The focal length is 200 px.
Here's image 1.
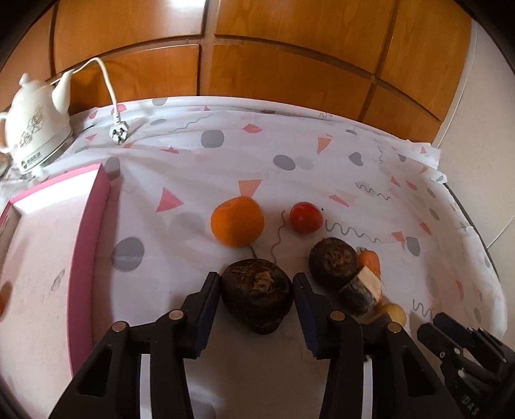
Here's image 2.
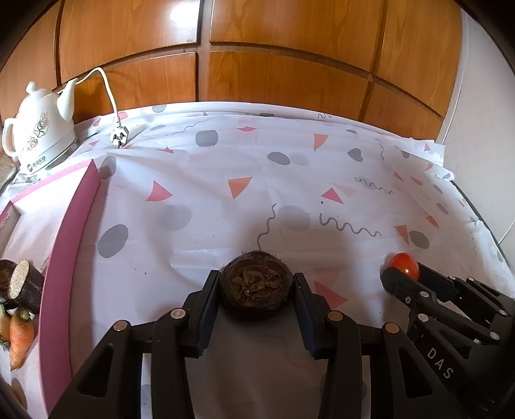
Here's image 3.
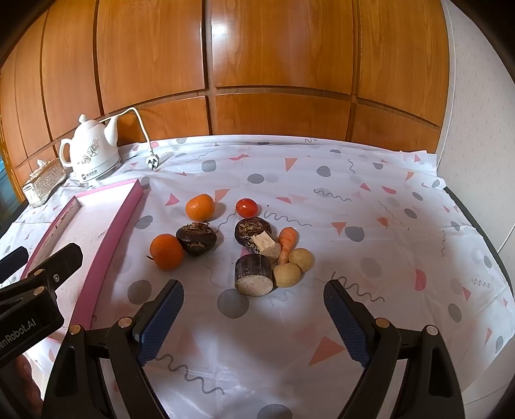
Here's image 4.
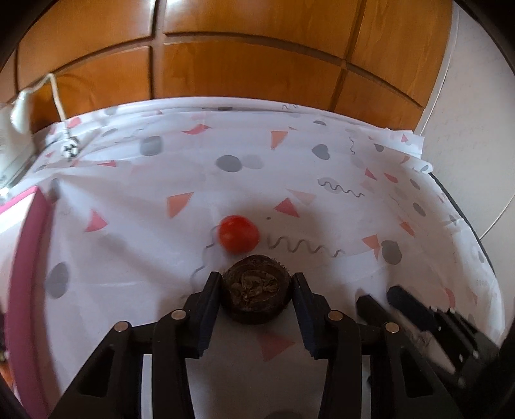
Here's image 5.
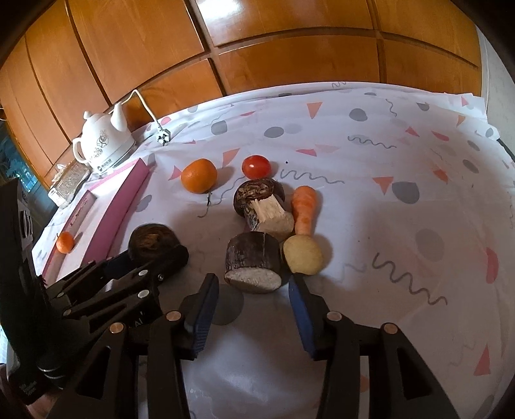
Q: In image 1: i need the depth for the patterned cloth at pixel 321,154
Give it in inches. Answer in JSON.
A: {"result_in": 10.9}
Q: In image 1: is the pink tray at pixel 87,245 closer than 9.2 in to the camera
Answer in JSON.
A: {"result": true}
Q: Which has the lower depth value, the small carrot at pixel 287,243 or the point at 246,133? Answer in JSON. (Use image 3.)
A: {"result": "small carrot at pixel 287,243"}
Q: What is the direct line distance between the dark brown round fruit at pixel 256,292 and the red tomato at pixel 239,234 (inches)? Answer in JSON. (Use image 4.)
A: {"result_in": 1.9}
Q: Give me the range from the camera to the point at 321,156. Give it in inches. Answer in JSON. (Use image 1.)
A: {"result_in": 10.8}
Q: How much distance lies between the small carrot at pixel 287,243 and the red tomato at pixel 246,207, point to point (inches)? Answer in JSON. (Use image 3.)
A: {"result_in": 3.1}
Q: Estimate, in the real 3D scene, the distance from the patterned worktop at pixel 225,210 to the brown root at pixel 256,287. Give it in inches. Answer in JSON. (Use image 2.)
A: {"result_in": 3.3}
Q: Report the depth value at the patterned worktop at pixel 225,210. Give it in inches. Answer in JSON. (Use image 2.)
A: {"result_in": 6.5}
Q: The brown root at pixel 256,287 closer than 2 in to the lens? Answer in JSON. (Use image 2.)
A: {"result": false}
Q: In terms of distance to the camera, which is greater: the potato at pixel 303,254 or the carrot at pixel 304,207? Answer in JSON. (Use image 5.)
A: {"result": "carrot"}
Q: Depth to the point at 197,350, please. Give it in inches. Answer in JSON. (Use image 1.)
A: {"result_in": 2.5}
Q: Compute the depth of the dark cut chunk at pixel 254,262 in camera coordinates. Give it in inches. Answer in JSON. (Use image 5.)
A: {"result_in": 4.3}
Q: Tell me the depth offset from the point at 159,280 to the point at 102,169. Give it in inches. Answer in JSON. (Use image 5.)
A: {"result_in": 11.1}
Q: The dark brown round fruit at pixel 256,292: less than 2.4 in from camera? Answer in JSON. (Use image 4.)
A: {"result": false}
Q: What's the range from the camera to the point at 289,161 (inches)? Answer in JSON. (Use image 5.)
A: {"result_in": 8.4}
